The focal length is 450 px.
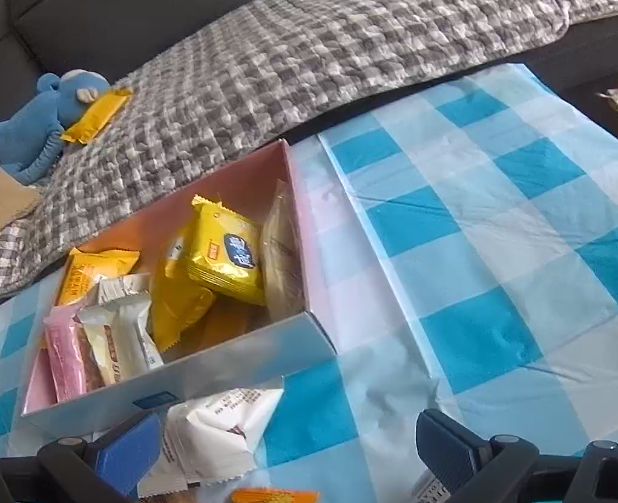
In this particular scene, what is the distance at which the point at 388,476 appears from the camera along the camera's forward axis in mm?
204

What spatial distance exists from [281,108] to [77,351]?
306 millimetres

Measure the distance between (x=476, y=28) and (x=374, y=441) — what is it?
17.43 inches

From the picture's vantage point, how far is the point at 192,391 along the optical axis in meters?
0.27

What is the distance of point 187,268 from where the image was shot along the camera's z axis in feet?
0.92

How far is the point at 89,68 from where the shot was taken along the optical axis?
83.0cm

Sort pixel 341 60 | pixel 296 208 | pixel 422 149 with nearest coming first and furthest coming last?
pixel 296 208
pixel 422 149
pixel 341 60

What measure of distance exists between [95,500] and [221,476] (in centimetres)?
15.7

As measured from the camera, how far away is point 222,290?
0.29 meters

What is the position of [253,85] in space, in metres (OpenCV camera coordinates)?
(-0.058, -0.185, 0.473)

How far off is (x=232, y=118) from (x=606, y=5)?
0.50 m

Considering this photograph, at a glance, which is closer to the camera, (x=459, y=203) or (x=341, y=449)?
(x=341, y=449)

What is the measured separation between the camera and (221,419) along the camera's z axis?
0.22 m

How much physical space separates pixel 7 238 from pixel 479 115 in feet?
2.12

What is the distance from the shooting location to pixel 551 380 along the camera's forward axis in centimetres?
20.3

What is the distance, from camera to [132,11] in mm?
796

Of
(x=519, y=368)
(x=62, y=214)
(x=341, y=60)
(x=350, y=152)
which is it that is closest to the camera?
(x=519, y=368)

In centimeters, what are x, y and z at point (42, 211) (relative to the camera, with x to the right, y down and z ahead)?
(-36.7, -6.6, 54.8)

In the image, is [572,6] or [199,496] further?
[572,6]

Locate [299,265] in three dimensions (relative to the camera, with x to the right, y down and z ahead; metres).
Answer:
(-0.005, 0.009, 0.274)

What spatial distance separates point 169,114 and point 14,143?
1.404ft

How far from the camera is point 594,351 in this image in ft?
0.66

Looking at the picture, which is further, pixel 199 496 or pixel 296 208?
pixel 296 208
